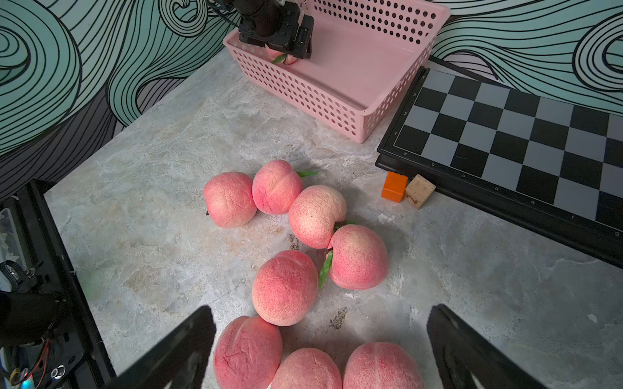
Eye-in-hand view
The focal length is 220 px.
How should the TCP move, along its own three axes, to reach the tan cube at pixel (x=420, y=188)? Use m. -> 0.140 to the right / 0.043 down / 0.212 forward
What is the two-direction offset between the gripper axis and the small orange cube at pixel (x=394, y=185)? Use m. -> 0.107 to the right / 0.043 down
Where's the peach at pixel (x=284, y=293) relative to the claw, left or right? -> left
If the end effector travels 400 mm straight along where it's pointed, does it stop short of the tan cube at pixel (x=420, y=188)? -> No.
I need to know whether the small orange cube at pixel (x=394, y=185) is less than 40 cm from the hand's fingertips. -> Yes.
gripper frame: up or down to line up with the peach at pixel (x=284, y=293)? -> down
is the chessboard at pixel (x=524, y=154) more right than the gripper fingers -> Yes.
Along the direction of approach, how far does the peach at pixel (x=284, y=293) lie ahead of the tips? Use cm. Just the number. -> 9.9
